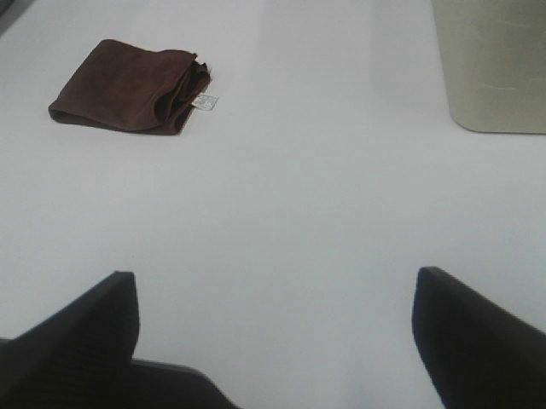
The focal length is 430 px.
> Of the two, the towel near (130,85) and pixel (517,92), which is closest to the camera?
pixel (517,92)
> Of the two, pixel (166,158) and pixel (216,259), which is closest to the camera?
pixel (216,259)
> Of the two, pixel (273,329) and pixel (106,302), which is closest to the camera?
pixel (106,302)
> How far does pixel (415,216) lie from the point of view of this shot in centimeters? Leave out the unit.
39.7
